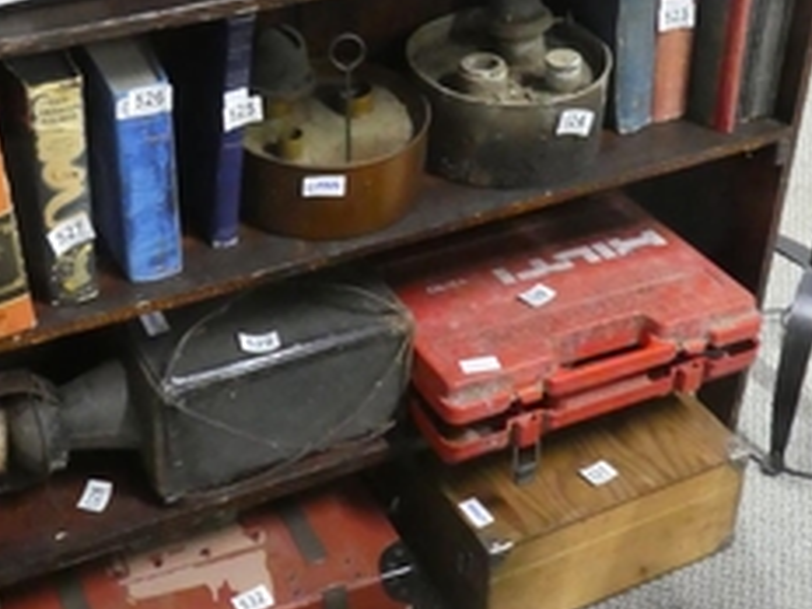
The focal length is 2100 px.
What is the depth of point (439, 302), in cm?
221.0
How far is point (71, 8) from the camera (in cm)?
178.9
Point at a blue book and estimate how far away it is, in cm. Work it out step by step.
Position in the image: (131, 159)
Edges: (120, 43), (145, 281)
Size in the image = sqrt((145 - 120)**2 + (281 - 43)**2) = 239 px
Physical size ~ 21.5 cm
Distance from the camera = focal length * physical size / size in the image = 2100 * 21.5 / 239 = 188.9 cm
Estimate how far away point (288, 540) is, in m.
2.188
